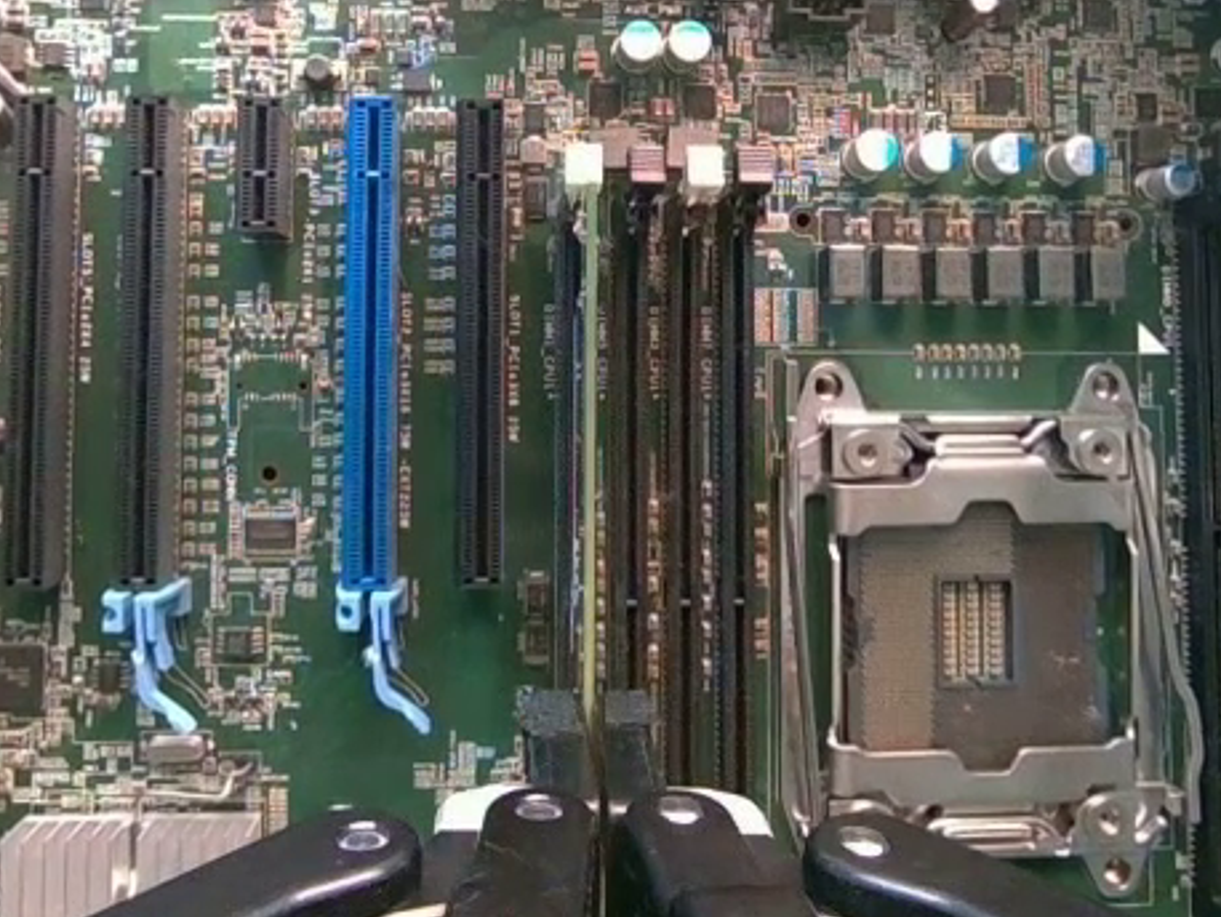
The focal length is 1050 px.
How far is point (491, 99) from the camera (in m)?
0.20
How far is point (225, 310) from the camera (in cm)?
20.2
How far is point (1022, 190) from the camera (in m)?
0.21
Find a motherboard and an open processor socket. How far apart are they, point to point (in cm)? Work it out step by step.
Motherboard: pixel (275, 62), depth ≈ 20.5 cm
Open processor socket: pixel (979, 598), depth ≈ 20.4 cm
Difference across the image ≈ 17.3 cm
Depth difference = 20.5 - 20.4 = 0.1 cm
Straight-line distance = sqrt(difference across the image^2 + depth difference^2) = sqrt(17.3^2 + 0.1^2) = 17.3 cm
